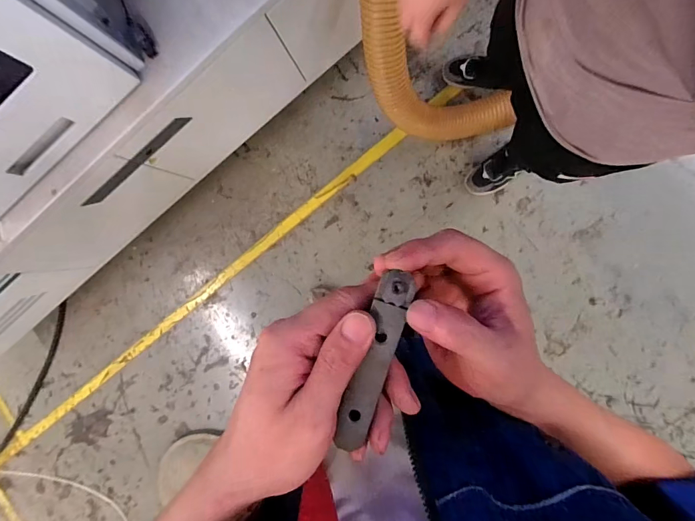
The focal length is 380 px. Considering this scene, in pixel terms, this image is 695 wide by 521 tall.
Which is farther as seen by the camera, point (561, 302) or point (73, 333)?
point (73, 333)

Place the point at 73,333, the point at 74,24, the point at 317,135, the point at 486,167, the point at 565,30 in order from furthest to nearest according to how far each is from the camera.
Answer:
the point at 73,333, the point at 317,135, the point at 486,167, the point at 74,24, the point at 565,30

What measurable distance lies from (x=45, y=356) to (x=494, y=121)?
201.3 cm

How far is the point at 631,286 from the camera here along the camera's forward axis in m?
1.297

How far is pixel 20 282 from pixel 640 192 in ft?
6.643

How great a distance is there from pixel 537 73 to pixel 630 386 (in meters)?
1.266

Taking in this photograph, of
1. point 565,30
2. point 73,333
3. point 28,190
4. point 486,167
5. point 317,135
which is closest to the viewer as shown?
point 565,30

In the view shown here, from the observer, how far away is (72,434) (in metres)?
1.607

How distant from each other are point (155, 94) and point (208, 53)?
167mm

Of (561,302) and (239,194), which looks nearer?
(561,302)

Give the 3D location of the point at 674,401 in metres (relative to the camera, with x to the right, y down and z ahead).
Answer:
(1.125, 0.484, 1.293)

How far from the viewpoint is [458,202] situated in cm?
136.2

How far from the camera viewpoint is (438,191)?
137.5 centimetres

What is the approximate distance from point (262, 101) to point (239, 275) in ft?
2.147

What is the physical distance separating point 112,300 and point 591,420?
5.721 feet

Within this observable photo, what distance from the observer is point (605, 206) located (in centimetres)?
127.7

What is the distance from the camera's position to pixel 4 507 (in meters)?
1.679

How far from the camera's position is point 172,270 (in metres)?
1.551

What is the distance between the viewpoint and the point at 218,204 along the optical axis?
1477 mm

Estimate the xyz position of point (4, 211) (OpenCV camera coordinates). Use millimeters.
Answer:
(-891, -128, 976)

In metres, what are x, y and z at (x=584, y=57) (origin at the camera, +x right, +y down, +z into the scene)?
(0.273, -0.234, 0.433)

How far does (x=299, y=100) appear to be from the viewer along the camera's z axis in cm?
141.8

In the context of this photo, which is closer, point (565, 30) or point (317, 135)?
point (565, 30)
